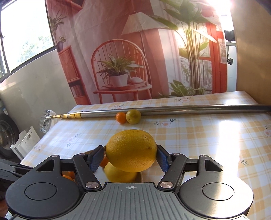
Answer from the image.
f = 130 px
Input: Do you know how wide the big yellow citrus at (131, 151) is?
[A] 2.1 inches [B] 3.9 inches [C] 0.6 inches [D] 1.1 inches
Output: A
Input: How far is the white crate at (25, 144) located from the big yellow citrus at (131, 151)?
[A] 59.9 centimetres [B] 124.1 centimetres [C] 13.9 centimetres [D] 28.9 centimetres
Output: B
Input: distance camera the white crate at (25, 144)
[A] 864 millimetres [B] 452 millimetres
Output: A
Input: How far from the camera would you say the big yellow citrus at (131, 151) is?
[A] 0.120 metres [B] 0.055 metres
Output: A
